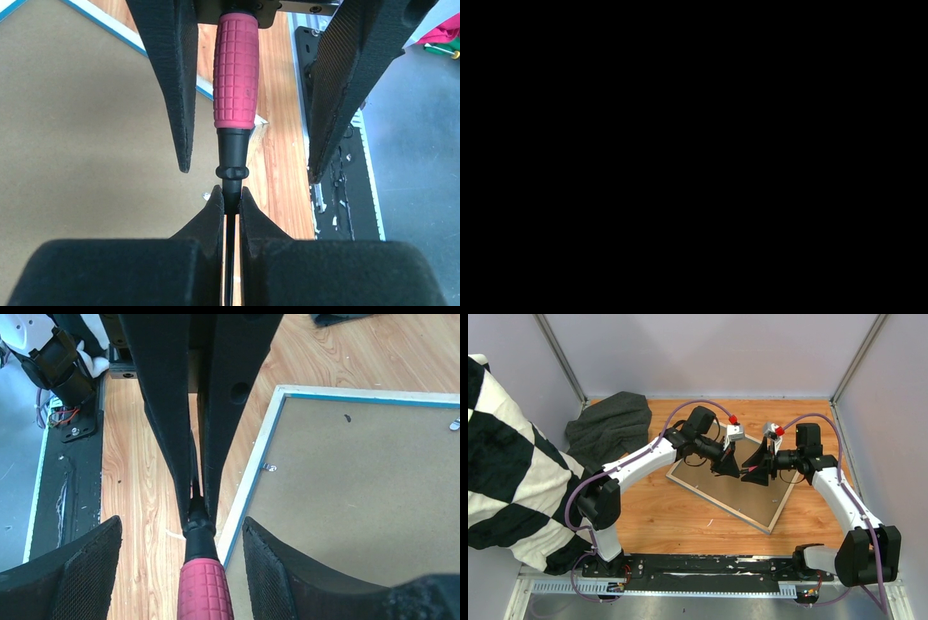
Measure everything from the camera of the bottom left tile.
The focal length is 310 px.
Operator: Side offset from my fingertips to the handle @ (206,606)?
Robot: It comes to 1.1 cm to the right.
